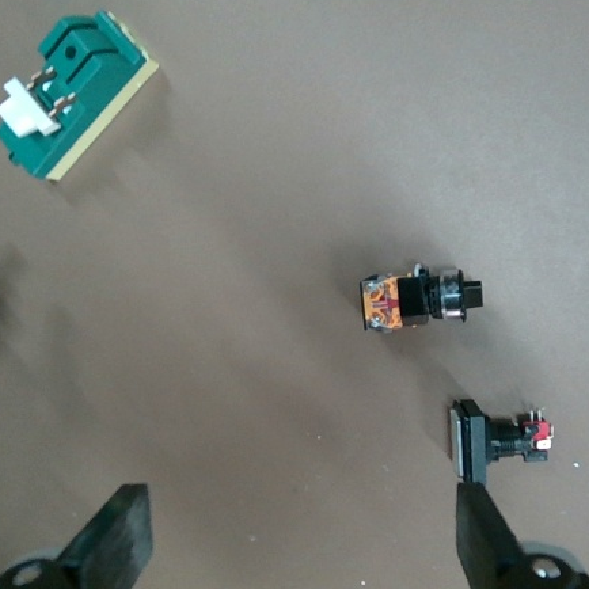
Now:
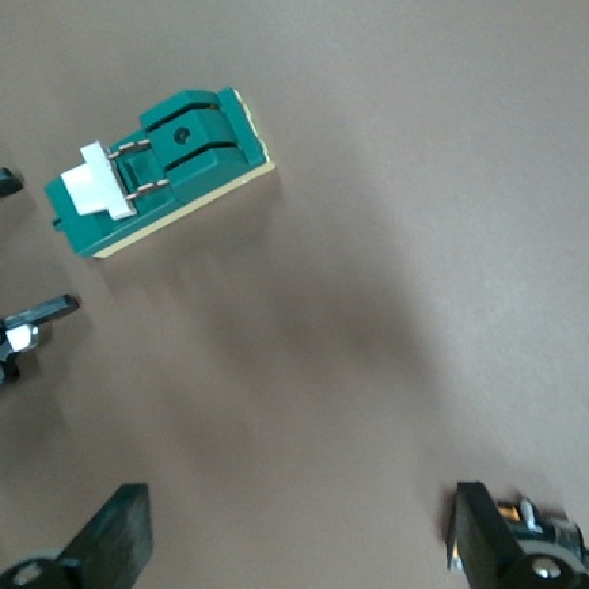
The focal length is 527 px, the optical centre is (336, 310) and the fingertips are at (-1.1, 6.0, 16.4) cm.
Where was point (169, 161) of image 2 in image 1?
[68, 75]
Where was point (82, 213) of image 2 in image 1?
[20, 136]
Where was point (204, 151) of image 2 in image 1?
[89, 59]
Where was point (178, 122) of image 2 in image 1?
[65, 43]
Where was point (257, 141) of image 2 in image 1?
[134, 47]
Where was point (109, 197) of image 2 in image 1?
[36, 118]
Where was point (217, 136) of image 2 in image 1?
[97, 46]
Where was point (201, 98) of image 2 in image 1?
[77, 21]
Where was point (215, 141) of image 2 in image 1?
[95, 49]
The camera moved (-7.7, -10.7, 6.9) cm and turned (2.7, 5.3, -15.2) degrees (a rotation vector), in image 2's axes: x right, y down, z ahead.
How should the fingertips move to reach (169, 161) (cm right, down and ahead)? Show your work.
Match in image 1: (68, 75)
Lens distortion: small
Without the rotation = (68, 75) rotated by (-2.7, -5.3, 15.2) degrees = (82, 24)
Parallax in y = 24 - 161 = -137 px
Pixels from centre = 24 - 310 = -286 px
Depth = (focal length * move down - pixels from centre * move ahead) / parallax = (527 * (-10.7) - (-286) * 6.9) / (-137) = (-5638.9 - (-1973.4)) / (-137) = -3665.5 / (-137) = 26.8 cm
Right of the camera = (x - centre x) * depth / focal length = (169 - 336) * 26.8 / 527 = -8.5 cm
Down from the camera = (y - centre y) * depth / focal length = (161 - 310) * 26.8 / 527 = -7.6 cm
From the fingertips = (right, down, depth) - fingertips = (-8.5, -7.6, 26.8) - (-1.1, 6.0, 16.4) = (-7.4, -13.6, 10.4) cm
If I closed now, would that point be between the fingertips? no
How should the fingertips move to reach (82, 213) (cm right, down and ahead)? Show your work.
Match in image 1: (20, 136)
Lens distortion: small
Without the rotation = (20, 136) rotated by (-2.7, -5.3, 15.2) degrees = (14, 68)
Parallax in y = 68 - 213 = -145 px
Pixels from centre = 68 - 310 = -242 px
Depth = (focal length * move down - pixels from centre * move ahead) / parallax = (527 * (-10.7) - (-242) * 6.9) / (-145) = (-5638.9 - (-1669.8)) / (-145) = -3969.1 / (-145) = 27.4 cm
Right of the camera = (x - centre x) * depth / focal length = (82 - 336) * 27.4 / 527 = -13.2 cm
Down from the camera = (y - centre y) * depth / focal length = (213 - 310) * 27.4 / 527 = -5.0 cm
From the fingertips = (right, down, depth) - fingertips = (-13.2, -5.0, 27.4) - (-1.1, 6.0, 16.4) = (-12.1, -11.0, 11.0) cm
If I closed now, would that point be between the fingertips? no
